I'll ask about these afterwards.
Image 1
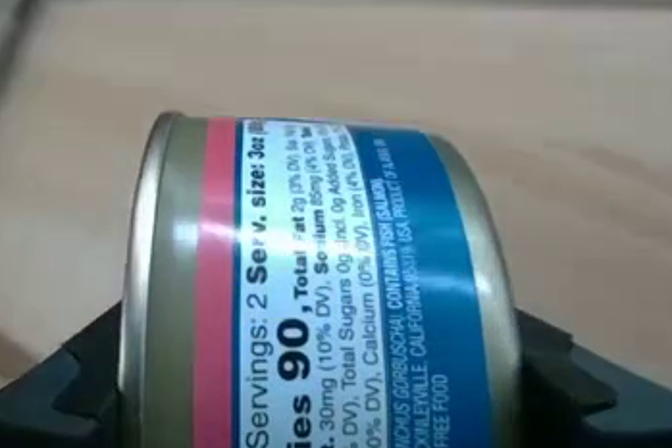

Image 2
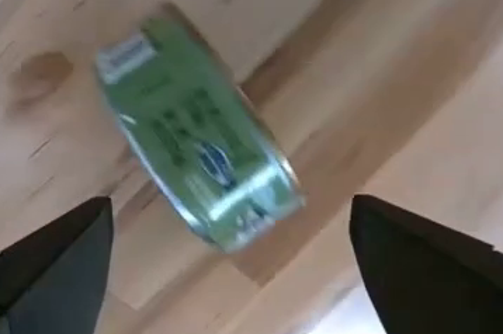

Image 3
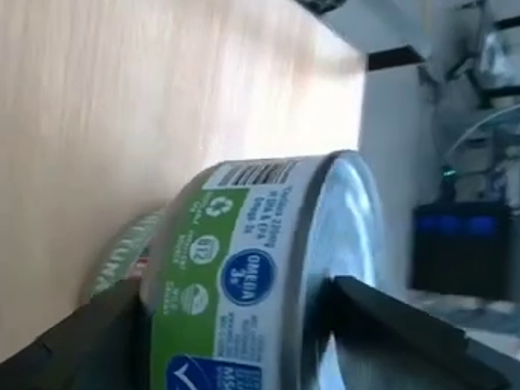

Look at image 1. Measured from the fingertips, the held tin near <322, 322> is 4cm away.
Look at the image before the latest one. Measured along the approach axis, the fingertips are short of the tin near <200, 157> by 2cm.
